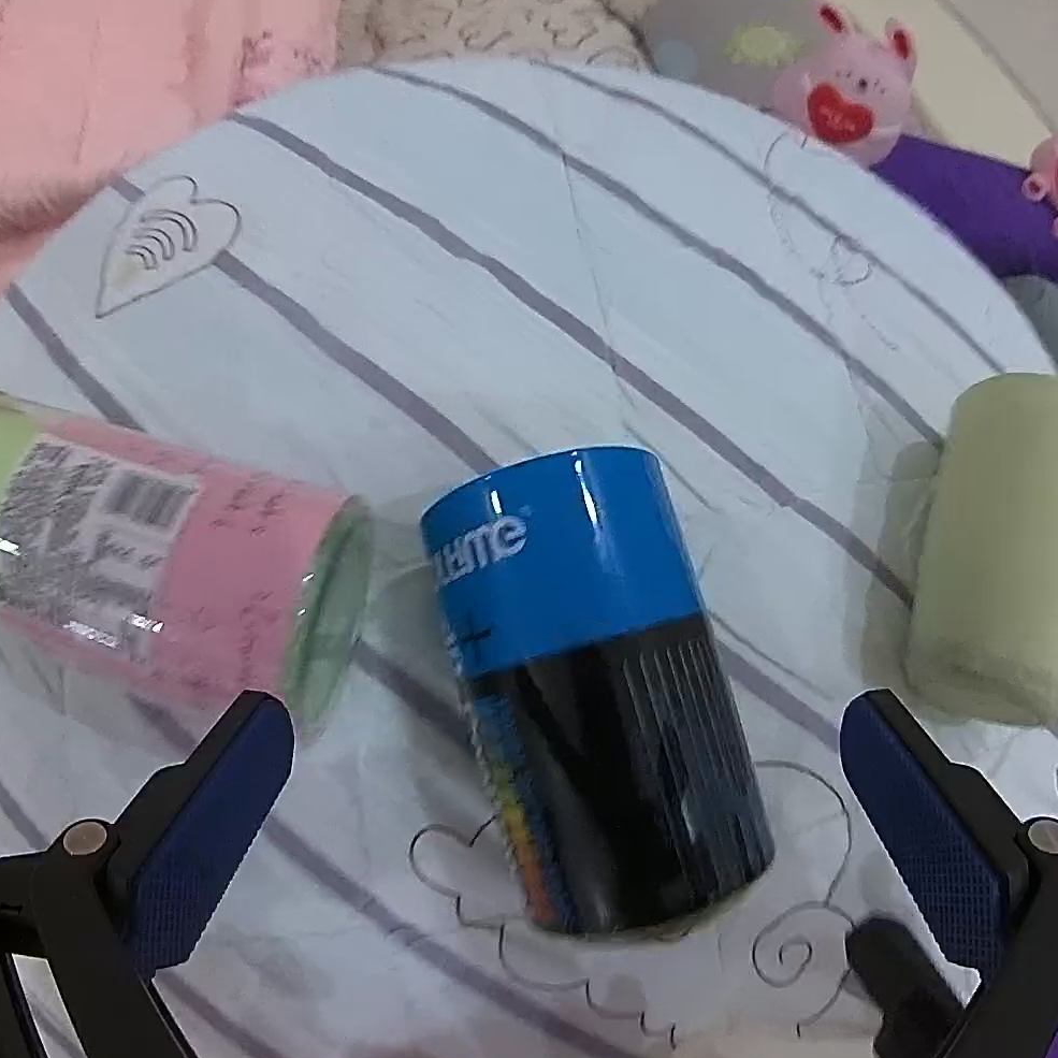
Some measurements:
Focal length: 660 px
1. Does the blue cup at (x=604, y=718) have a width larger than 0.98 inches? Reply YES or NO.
YES
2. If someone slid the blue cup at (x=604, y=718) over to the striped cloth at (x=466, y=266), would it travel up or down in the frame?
up
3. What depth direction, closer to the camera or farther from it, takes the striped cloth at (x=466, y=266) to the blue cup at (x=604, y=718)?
closer
